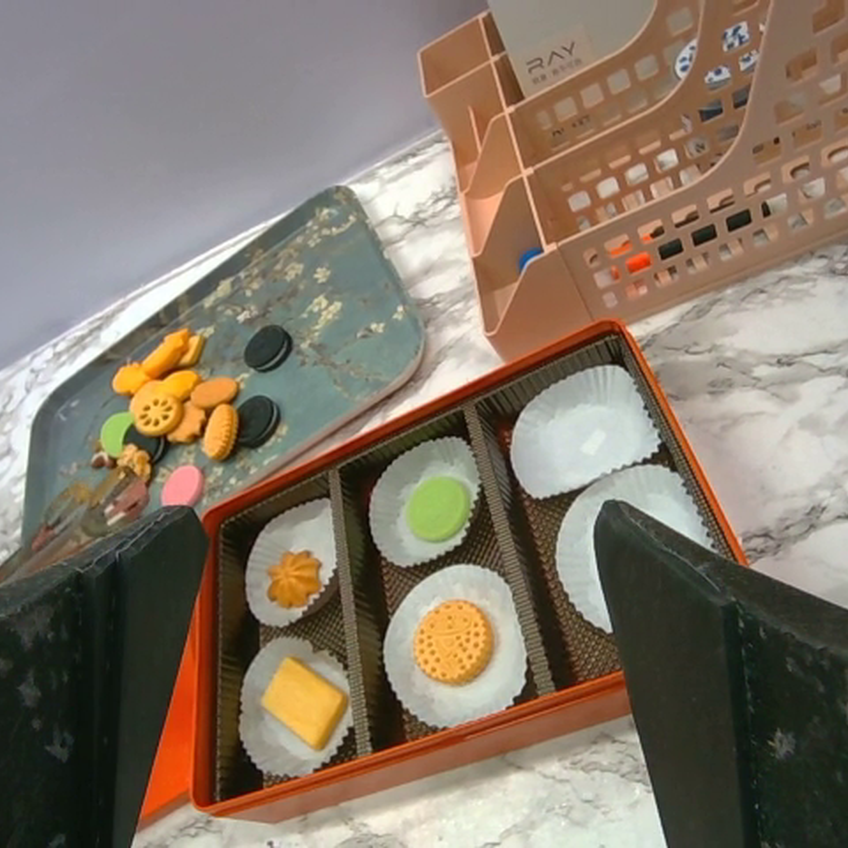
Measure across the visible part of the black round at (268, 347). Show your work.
Actual size ≈ 4.5 cm
Opposite edges: (250, 366), (285, 331)
Size in the image = √((285 - 250)² + (366 - 331)²) = 49 px
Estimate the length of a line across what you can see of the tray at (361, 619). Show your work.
Actual size ≈ 21.1 cm
Opposite edges: (354, 440), (503, 749)
Size in the image = √((503 - 354)² + (749 - 440)²) = 343 px
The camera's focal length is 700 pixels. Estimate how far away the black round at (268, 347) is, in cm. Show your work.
Depth = focal length · actual size / size in the image = 700 · 4.5 / 49 = 64.3 cm
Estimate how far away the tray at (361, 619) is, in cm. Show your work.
Depth = focal length · actual size / size in the image = 700 · 21.1 / 343 = 43.1 cm
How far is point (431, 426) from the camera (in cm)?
45.4
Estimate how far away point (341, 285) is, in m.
0.647
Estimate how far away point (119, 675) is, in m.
0.109
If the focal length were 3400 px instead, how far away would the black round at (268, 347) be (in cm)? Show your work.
Depth = focal length · actual size / size in the image = 3400 · 4.5 / 49 = 312.2 cm
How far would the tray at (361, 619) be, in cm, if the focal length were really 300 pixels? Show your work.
Depth = focal length · actual size / size in the image = 300 · 21.1 / 343 = 18.5 cm
